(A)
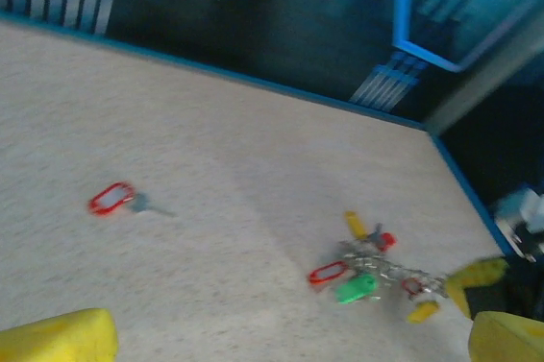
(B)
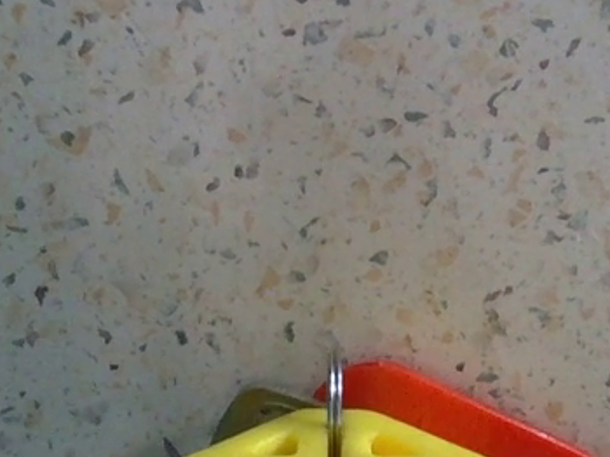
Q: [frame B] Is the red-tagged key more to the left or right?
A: right
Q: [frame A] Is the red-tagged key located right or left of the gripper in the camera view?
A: left
